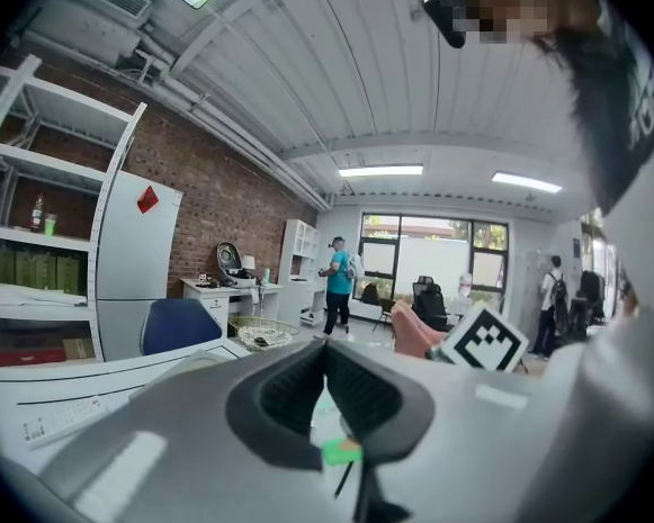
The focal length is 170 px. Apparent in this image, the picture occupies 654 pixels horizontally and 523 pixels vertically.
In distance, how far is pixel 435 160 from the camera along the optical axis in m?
2.139

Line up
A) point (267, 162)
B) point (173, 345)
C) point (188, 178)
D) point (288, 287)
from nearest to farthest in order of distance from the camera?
point (173, 345), point (188, 178), point (267, 162), point (288, 287)

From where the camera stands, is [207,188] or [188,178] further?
[207,188]

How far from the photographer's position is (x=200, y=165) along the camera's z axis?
1559mm

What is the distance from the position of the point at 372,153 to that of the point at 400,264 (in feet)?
8.209

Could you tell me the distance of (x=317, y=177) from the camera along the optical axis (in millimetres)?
3270

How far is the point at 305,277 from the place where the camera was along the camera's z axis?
3.617 m

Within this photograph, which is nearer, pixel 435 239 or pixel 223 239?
pixel 223 239

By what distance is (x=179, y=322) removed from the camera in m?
0.685

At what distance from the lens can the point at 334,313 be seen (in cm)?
255.4

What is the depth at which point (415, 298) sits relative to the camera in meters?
3.077

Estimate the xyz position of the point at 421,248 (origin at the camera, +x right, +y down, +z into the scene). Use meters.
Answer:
(2.185, -0.306, 3.648)

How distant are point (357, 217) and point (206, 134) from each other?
3.352m

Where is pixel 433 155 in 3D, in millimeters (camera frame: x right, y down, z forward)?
(1604, -1563, 2048)

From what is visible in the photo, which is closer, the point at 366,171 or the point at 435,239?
the point at 366,171

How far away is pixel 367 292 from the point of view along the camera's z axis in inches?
156.76

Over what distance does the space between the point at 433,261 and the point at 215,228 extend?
4.221 metres

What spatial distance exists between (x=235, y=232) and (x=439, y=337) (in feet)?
9.019

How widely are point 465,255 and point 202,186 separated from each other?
4.994m

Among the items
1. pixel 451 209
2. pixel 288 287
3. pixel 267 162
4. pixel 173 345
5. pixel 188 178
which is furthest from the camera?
pixel 451 209

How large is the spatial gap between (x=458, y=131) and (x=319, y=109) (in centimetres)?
171.7

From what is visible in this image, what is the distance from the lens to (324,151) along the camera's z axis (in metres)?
2.154

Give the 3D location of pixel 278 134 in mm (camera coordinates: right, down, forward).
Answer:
(-691, -1856, 2058)
